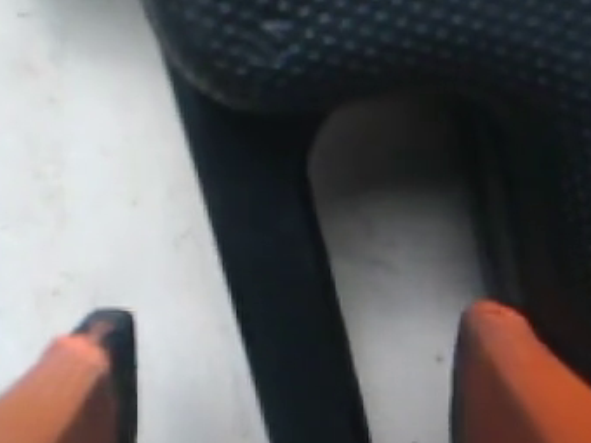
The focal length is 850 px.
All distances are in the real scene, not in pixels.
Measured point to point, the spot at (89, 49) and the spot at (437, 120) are 6.0 centimeters apart.
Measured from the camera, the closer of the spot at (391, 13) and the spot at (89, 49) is the spot at (391, 13).
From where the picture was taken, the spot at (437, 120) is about 14.2 centimeters away.
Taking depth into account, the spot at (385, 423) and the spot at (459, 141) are 5.3 centimeters apart.
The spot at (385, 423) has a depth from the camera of 15.7 centimeters.
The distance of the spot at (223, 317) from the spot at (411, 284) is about 3.6 centimeters.
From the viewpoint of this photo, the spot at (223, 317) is 16.2 centimeters away.
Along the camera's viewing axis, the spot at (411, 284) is 14.9 centimeters out.
